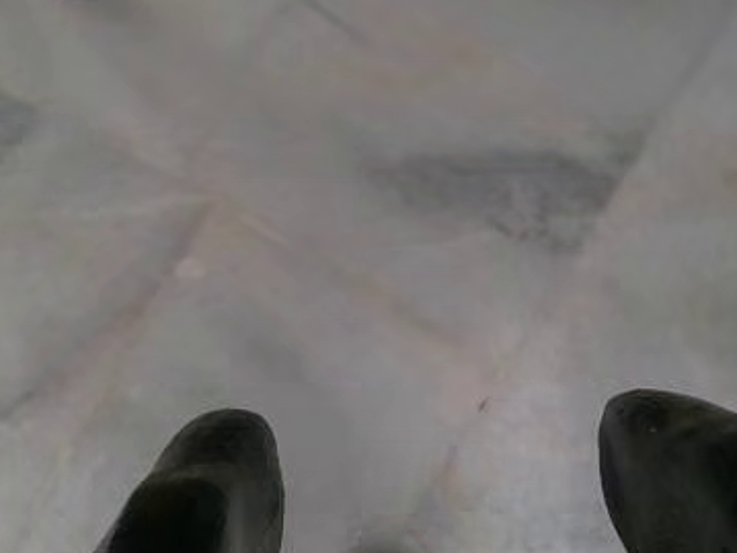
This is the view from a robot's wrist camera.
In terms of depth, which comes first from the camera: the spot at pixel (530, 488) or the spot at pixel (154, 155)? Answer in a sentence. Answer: Checking the spot at pixel (530, 488) against the spot at pixel (154, 155), the one with less depth is the spot at pixel (530, 488).
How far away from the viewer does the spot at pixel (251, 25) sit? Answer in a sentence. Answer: Looking through the camera, the spot at pixel (251, 25) is about 73.5 cm away.
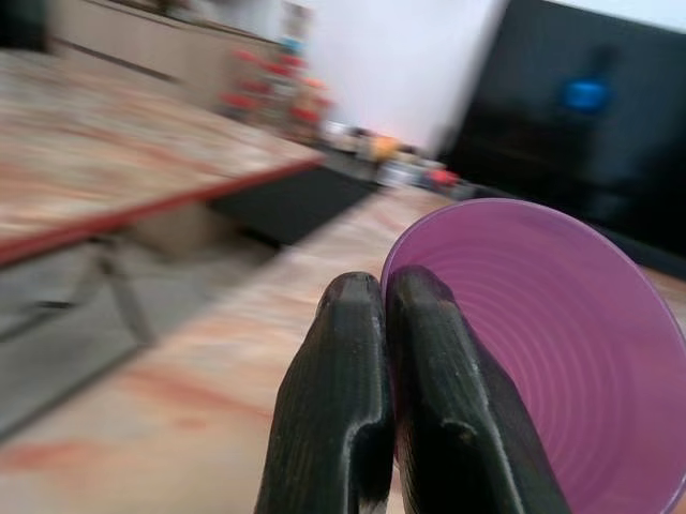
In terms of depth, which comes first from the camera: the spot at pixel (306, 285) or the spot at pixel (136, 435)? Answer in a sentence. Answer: Checking the spot at pixel (306, 285) against the spot at pixel (136, 435), the one with less depth is the spot at pixel (136, 435).
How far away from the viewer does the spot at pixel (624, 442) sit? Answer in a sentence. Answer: Looking through the camera, the spot at pixel (624, 442) is about 10.4 cm away.
